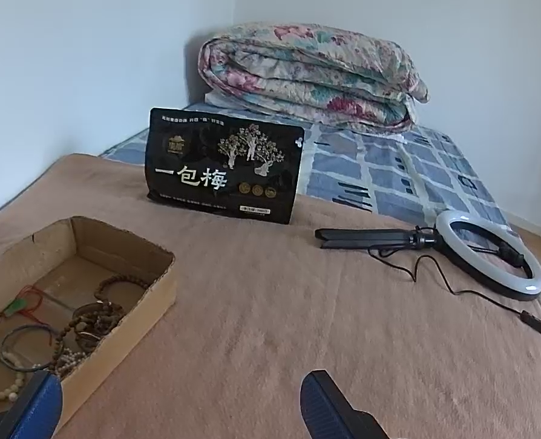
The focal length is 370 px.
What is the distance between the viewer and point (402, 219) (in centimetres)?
68.5

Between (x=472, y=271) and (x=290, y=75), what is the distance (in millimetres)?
834

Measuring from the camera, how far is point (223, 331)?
0.37m

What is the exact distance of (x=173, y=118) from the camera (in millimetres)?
530

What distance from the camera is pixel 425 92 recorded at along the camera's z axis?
1.07m

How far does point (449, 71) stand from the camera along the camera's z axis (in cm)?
139.6

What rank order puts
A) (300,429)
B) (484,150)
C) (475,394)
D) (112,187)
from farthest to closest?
(484,150) → (112,187) → (475,394) → (300,429)

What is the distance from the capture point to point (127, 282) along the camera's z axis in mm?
398

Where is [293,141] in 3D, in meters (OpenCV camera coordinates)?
(0.036, -0.113, 0.534)

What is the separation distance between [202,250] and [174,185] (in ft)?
0.42

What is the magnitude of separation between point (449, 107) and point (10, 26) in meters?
1.59

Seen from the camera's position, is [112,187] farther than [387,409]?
Yes

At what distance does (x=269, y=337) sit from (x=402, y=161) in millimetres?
789

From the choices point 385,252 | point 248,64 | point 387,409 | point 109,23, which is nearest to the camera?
point 387,409

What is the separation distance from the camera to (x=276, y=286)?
444 mm

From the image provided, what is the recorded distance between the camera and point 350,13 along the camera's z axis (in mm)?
1383

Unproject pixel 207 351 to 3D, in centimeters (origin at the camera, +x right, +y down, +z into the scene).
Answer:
(-5.9, 12.8, 34.2)

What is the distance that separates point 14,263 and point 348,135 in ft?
3.23

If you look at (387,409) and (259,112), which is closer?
(387,409)

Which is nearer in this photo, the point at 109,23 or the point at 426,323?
the point at 426,323

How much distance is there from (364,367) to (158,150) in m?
0.41

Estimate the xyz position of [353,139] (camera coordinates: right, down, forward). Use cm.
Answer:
(25.4, -24.0, 108.8)

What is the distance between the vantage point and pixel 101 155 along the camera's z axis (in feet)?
2.60
